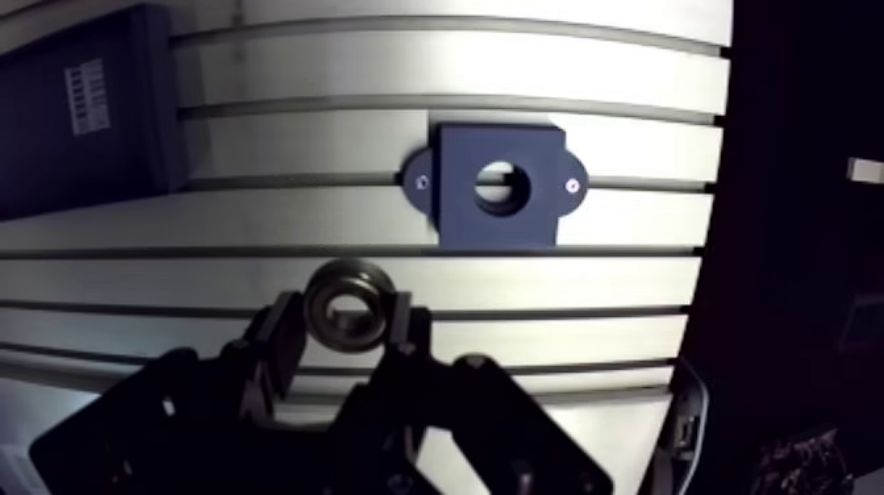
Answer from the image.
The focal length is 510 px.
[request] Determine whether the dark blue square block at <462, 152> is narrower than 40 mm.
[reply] No
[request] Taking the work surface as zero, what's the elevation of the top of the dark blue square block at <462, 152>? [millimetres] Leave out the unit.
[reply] 26
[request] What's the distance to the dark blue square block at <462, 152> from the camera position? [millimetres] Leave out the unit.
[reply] 288
